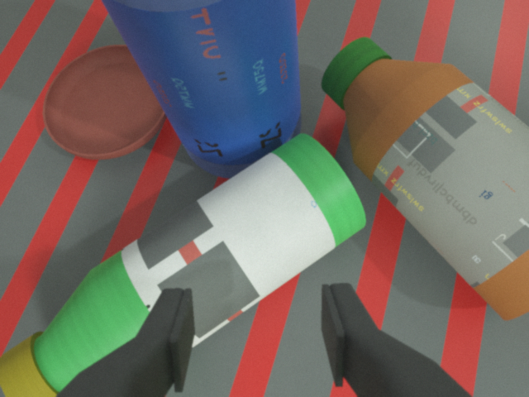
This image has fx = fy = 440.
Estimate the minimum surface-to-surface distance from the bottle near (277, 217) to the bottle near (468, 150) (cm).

1.4

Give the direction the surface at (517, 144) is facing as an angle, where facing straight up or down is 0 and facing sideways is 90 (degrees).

14

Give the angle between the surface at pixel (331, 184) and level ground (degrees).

23

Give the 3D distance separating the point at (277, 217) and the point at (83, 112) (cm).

13.9

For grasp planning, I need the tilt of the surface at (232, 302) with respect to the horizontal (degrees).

64

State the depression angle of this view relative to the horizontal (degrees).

67

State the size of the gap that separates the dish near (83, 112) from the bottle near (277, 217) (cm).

5.3

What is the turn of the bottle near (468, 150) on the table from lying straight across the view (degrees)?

53

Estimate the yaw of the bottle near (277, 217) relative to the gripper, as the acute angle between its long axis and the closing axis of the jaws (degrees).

32

